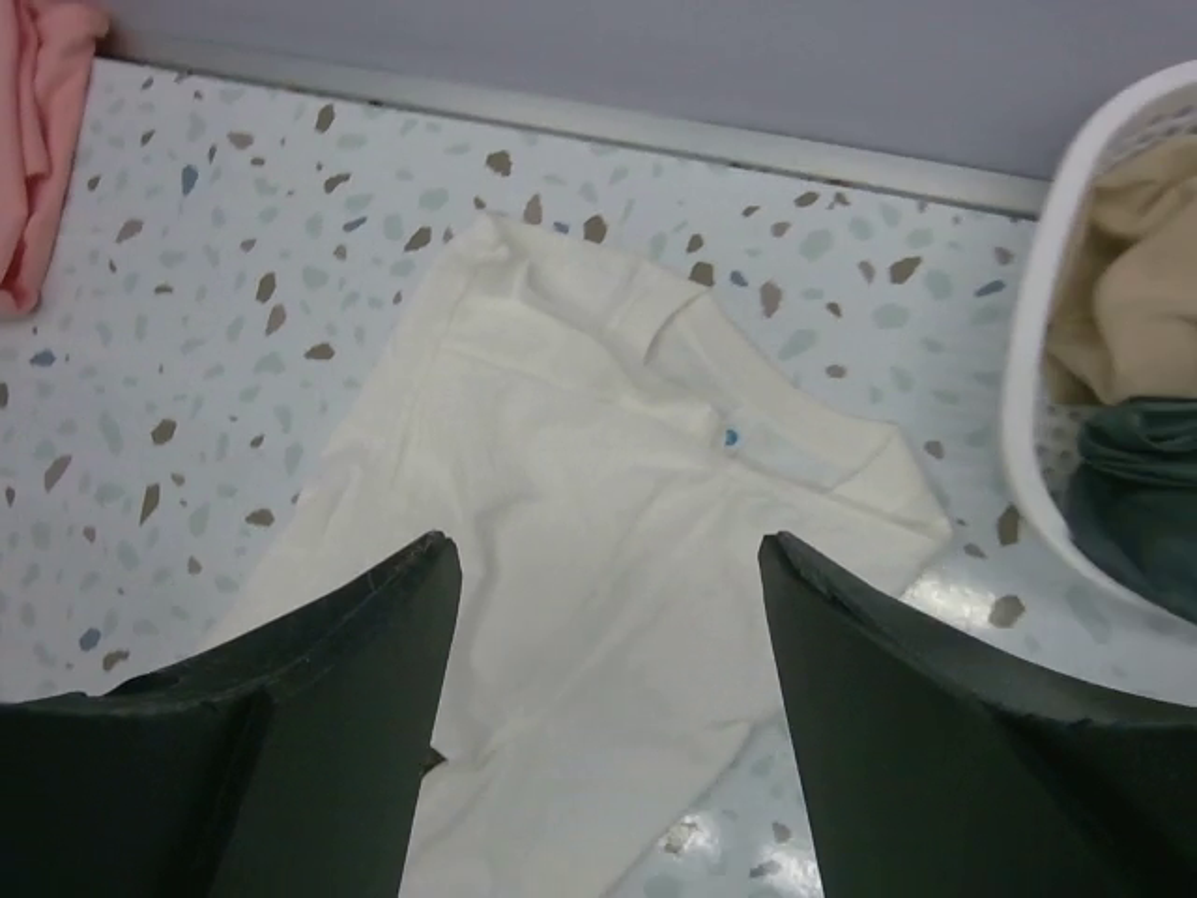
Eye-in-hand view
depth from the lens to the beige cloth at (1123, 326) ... 32.7 cm.
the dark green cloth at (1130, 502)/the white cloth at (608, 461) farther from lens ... The white cloth.
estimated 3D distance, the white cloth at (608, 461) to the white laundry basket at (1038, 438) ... 22.5 cm.
